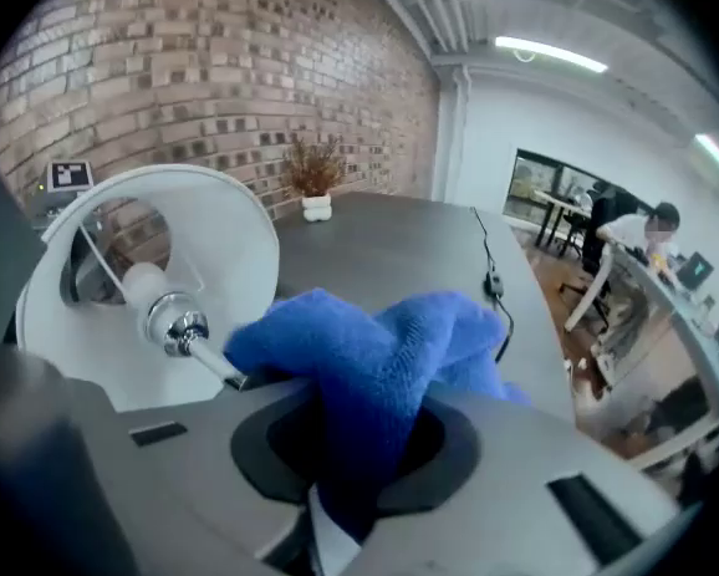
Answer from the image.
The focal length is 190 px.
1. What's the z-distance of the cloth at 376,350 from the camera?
0.079 m
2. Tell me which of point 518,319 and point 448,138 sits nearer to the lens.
point 518,319
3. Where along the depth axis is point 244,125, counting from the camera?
0.462 m
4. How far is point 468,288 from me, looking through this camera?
0.314 m
